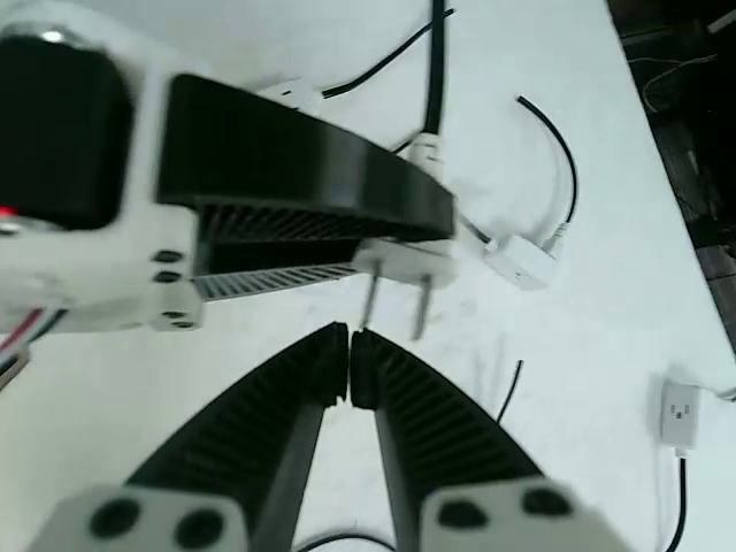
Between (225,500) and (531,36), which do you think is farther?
(531,36)

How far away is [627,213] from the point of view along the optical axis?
1.425 feet

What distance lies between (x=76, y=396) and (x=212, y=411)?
0.761 feet

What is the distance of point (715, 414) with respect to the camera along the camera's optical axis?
418 mm

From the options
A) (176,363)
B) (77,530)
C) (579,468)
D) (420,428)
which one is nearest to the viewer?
(77,530)

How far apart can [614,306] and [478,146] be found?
0.553 ft

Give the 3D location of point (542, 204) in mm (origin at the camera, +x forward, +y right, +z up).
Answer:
(408, 128, 57)

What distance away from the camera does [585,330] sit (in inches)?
15.96

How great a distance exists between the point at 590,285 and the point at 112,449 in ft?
1.150

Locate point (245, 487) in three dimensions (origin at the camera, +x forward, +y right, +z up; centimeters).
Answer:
(8.3, -2.1, -3.4)

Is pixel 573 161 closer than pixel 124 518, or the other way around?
pixel 124 518

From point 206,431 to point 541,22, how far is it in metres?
0.444

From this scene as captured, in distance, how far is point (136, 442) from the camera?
291mm

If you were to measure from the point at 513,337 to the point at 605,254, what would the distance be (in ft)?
0.366

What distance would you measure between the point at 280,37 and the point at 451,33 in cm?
13.3

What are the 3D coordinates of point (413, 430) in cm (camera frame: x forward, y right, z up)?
(9.6, 0.6, -2.9)

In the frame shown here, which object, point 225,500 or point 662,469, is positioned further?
point 662,469

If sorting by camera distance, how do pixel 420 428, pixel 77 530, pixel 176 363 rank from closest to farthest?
pixel 77 530
pixel 420 428
pixel 176 363

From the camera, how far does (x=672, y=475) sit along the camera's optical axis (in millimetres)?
412

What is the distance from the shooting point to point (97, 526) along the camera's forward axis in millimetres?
72

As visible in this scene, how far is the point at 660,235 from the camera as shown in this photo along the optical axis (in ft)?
1.453

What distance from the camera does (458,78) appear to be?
39.7 cm

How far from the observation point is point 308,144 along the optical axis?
103 mm
